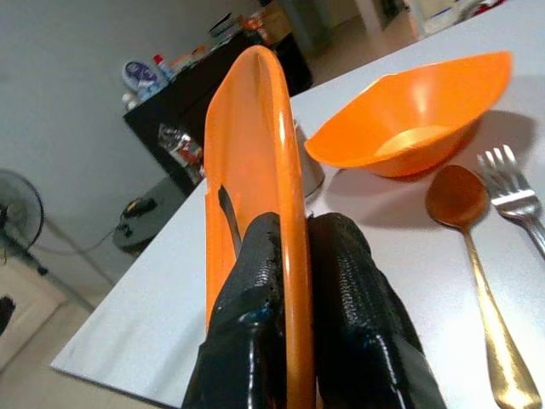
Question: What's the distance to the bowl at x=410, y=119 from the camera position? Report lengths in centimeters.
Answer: 37.5 centimeters

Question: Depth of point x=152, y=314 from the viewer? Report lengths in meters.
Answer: 0.412 meters

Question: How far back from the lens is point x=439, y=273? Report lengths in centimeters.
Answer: 22.9 centimeters

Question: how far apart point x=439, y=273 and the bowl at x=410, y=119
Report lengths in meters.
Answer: 0.203 meters

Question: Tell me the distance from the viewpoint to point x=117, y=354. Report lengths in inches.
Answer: 15.2 inches

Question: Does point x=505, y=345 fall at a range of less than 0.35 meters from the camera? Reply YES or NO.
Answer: YES

